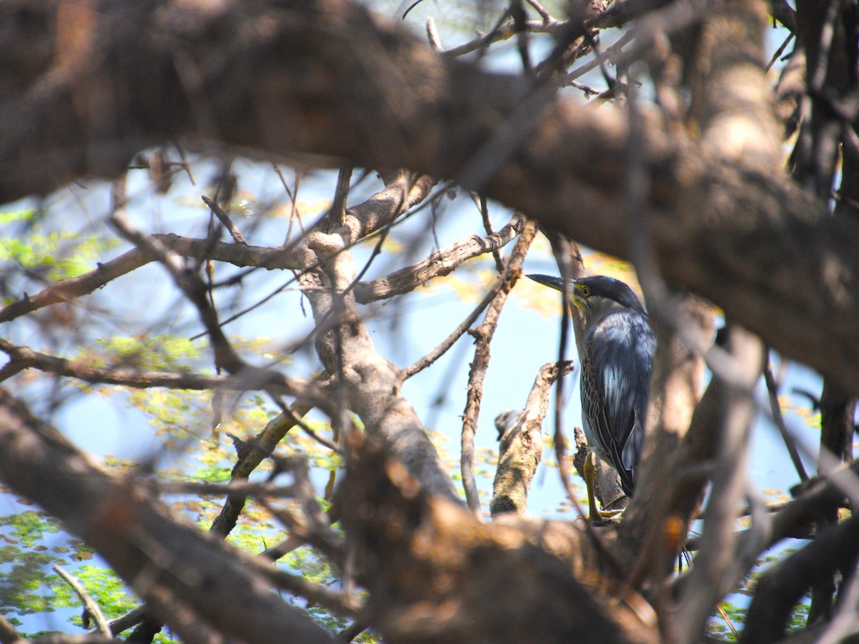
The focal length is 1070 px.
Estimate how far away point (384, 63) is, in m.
0.496
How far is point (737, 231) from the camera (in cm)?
48.8
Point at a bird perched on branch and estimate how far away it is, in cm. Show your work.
Pixel: (611, 372)
Endpoints: (603, 278), (626, 494)
Apparent size = √((626 − 603)² + (494 − 278)²) = 217 px
True size ≈ 24.0 cm
Distance from the camera = focal length × true size ÷ apparent size = 1070 × 24.0 ÷ 217 = 118.3 cm
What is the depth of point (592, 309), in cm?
127.4
